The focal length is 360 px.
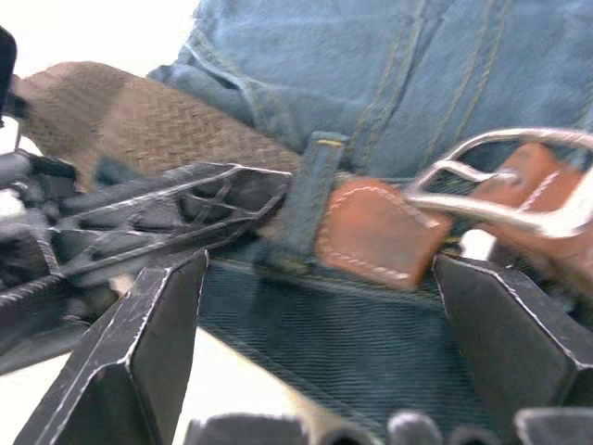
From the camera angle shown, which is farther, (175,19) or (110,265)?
(175,19)

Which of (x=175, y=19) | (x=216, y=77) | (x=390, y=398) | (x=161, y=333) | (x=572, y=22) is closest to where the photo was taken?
(x=161, y=333)

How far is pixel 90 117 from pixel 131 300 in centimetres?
10.4

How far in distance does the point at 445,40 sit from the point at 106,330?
151mm

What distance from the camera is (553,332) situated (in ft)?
0.20

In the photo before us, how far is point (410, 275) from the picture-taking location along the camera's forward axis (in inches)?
3.95

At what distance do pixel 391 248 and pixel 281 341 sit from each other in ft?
0.14

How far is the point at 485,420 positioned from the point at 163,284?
79mm

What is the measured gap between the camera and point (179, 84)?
178 millimetres

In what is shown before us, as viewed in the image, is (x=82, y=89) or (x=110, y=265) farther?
(x=82, y=89)

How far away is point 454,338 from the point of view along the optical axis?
0.320ft

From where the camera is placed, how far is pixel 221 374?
122mm

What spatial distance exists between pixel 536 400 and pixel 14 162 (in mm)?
134

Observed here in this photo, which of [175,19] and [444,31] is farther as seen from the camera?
[175,19]

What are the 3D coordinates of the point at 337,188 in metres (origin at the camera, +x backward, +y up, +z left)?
(-0.116, 0.011, -0.013)

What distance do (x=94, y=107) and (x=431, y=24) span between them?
0.462 feet

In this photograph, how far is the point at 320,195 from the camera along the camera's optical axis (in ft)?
0.39

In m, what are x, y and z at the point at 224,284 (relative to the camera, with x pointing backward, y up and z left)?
(-0.120, -0.020, 0.024)

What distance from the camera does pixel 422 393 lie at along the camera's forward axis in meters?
0.09

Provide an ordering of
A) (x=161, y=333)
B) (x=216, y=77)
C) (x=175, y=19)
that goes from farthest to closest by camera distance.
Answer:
(x=175, y=19) > (x=216, y=77) > (x=161, y=333)

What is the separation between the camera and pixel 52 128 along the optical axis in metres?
0.14

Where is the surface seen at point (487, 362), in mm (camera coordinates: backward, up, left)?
(-78, -30, -41)

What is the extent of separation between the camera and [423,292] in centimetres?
10.6
